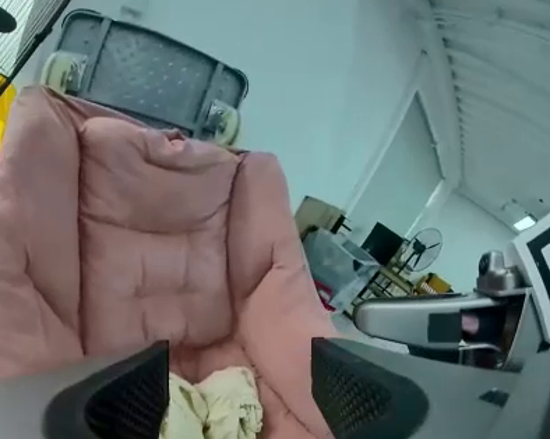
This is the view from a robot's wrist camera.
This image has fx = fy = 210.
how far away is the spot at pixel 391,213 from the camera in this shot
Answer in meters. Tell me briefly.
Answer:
The camera is separated from the spot at pixel 391,213 by 3.277 m.
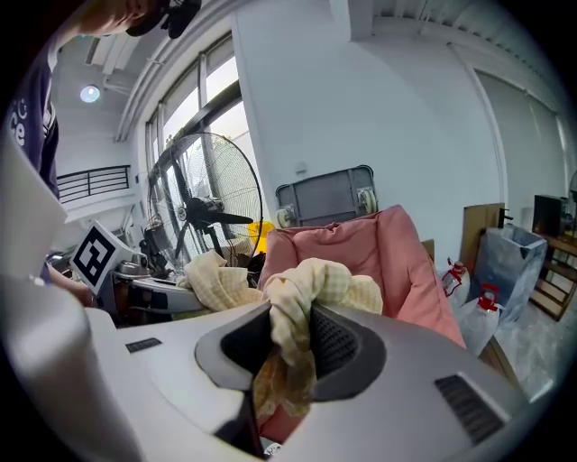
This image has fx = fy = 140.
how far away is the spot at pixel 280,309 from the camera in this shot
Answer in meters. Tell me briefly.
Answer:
The camera is separated from the spot at pixel 280,309 by 0.092 m.
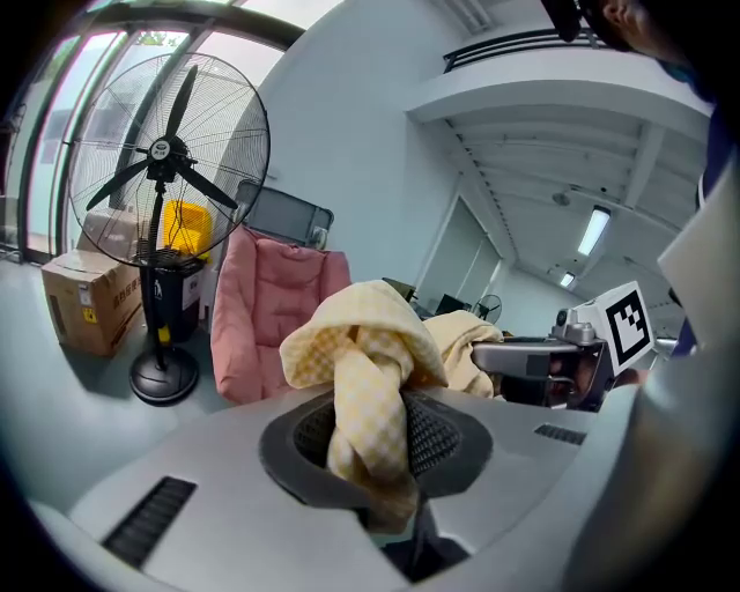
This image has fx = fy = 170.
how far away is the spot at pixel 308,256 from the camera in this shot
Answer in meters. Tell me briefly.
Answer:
The camera is separated from the spot at pixel 308,256 by 0.909 m.
